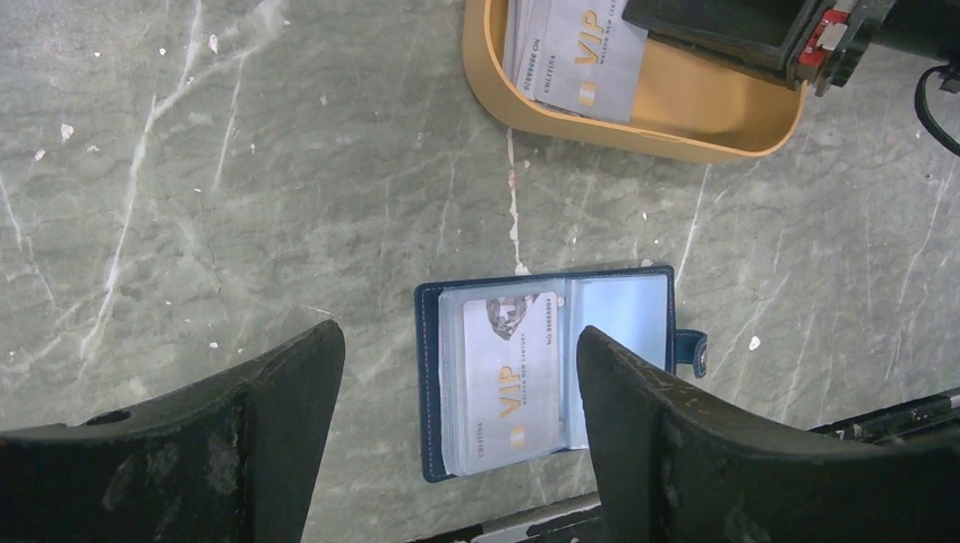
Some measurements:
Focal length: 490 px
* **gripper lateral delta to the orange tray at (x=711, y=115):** right 0.146 metres
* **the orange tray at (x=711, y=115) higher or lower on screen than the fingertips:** higher
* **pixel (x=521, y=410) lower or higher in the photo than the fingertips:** lower
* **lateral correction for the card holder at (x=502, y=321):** right
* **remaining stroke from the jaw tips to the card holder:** 0.057 metres
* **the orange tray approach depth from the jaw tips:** 0.183 metres
